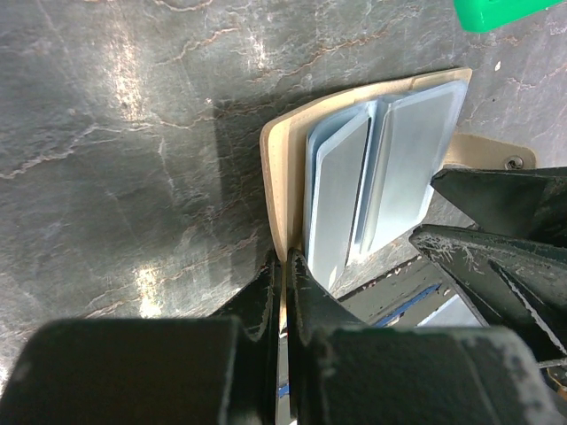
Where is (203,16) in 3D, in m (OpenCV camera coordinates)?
(-0.024, -0.055, 0.095)

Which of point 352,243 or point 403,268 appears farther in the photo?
point 403,268

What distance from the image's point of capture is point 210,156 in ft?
0.388

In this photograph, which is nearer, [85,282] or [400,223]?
[85,282]

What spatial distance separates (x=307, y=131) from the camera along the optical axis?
12.2 cm

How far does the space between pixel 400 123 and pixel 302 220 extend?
0.068m

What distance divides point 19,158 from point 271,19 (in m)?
0.081

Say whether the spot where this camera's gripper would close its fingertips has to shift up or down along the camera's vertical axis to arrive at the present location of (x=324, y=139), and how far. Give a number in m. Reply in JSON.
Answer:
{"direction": "up", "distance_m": 0.045}

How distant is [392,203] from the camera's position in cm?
19.0

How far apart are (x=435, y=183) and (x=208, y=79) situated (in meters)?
0.156

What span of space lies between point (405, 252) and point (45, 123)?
247 mm

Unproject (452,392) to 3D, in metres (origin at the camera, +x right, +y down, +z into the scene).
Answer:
(0.014, 0.015, 0.029)

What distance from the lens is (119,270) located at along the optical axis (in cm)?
11.6

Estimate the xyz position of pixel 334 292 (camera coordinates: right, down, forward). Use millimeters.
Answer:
(30, 51, 225)

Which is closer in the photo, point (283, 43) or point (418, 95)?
point (283, 43)

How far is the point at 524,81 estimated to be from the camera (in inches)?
10.50

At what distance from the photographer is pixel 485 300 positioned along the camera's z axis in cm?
17.0

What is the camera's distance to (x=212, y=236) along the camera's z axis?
0.445ft

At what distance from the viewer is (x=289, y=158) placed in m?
0.117

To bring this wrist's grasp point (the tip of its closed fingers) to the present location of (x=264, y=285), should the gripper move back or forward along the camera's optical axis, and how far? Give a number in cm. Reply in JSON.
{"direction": "back", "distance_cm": 4.7}

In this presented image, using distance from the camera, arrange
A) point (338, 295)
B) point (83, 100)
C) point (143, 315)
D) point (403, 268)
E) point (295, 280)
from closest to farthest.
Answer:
1. point (83, 100)
2. point (295, 280)
3. point (143, 315)
4. point (338, 295)
5. point (403, 268)

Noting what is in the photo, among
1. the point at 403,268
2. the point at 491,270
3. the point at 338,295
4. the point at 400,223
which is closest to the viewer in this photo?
the point at 491,270

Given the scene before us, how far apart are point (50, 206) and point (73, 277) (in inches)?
1.01

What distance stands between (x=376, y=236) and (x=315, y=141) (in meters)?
0.097

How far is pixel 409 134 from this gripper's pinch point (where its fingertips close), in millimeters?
86

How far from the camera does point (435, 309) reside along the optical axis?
15.72 inches

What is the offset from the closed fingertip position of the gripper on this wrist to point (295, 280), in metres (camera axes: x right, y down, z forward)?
(0.004, 0.001, -0.042)
